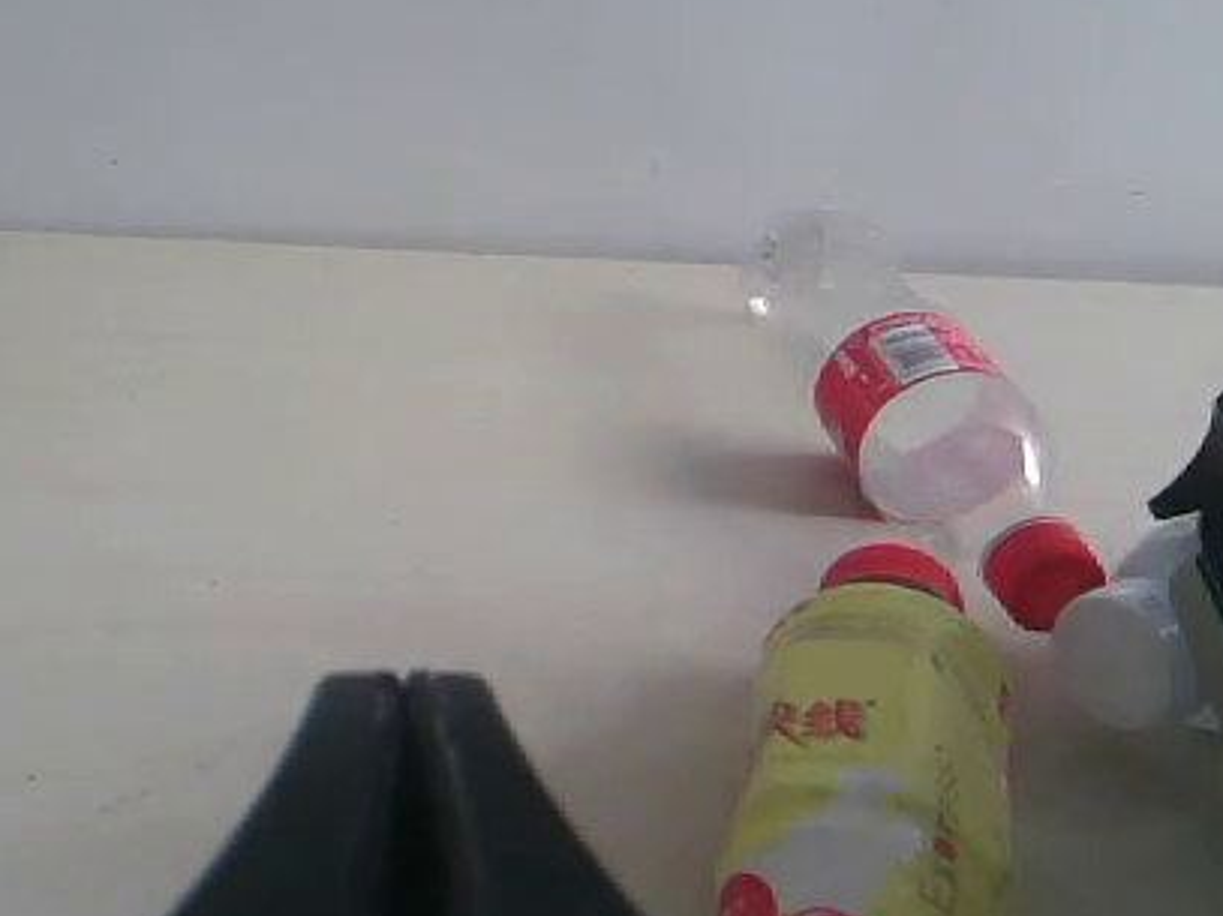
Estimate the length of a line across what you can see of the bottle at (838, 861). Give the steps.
True size ≈ 6.3 cm
Edge pixels: (720, 864), (1011, 859)
Size in the image = sqrt((1011 - 720)^2 + (864 - 859)^2) = 291 px
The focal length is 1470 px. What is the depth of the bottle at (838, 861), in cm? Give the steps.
Depth = focal length * true size / size in the image = 1470 * 6.3 / 291 = 31.8 cm
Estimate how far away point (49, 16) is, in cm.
62.8
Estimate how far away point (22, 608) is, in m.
0.44
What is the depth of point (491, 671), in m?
0.44
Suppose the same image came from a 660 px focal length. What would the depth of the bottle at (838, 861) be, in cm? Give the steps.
Depth = focal length * true size / size in the image = 660 * 6.3 / 291 = 14.3 cm
